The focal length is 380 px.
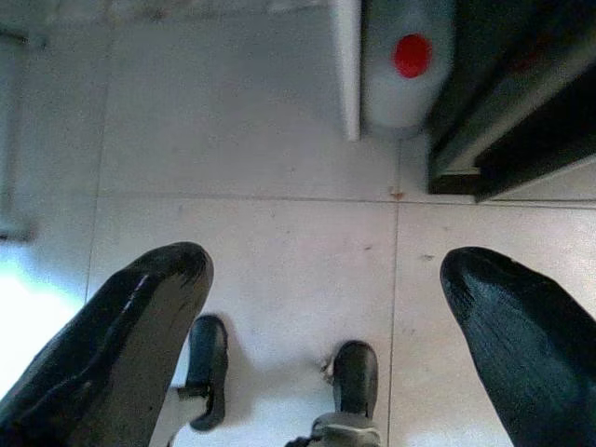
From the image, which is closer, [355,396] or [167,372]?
[167,372]

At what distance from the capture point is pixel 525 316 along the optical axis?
2.73 inches

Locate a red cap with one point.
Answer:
(410, 60)

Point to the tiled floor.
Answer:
(252, 158)

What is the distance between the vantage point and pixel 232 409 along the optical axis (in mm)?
670

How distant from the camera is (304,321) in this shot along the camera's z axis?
2.180ft

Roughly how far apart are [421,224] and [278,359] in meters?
0.344

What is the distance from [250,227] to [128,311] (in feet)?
2.073

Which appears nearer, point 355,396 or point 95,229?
point 355,396

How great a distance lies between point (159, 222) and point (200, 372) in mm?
285

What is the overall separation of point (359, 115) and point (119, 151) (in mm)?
477

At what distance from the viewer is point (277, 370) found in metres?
0.662

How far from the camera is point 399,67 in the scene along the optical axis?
45.9cm

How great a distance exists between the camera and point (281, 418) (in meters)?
0.654

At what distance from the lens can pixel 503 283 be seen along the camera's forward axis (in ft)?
0.254

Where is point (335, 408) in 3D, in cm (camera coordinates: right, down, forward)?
(6.2, 30.1, 60.2)

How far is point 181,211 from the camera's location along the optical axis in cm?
71.8

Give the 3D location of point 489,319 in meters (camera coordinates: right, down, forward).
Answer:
(0.041, 0.021, 0.080)

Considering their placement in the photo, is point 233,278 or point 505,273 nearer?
point 505,273
